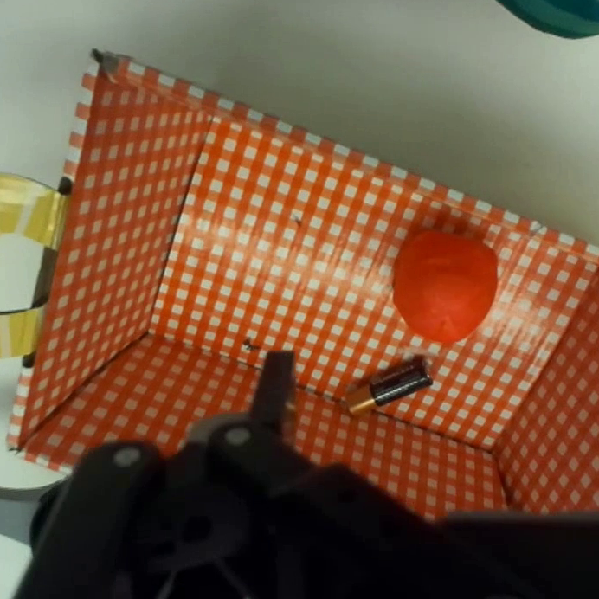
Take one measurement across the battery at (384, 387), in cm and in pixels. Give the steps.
Real span ≈ 5.2 cm
Edges: (344, 405), (428, 368)
Span in pixels = sqrt((428 - 344)^2 + (405 - 368)^2) = 92 px
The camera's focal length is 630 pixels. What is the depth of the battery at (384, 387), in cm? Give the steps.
Depth = focal length * real span / span in pixels = 630 * 5.2 / 92 = 35.6 cm
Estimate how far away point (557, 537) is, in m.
0.092
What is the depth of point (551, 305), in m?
0.332
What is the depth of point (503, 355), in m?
0.346
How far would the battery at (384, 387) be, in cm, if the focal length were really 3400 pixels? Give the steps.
Depth = focal length * real span / span in pixels = 3400 * 5.2 / 92 = 192.2 cm
